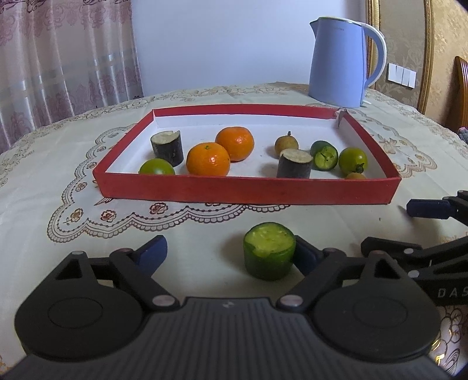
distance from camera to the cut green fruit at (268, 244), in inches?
approximately 4.9 inches

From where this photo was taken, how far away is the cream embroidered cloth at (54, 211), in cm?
approximately 19.1 centimetres

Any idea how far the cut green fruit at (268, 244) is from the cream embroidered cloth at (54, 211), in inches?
approximately 9.2 inches

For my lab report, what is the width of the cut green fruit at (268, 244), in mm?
approximately 30 millimetres

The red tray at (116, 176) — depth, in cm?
approximately 18.6 centimetres

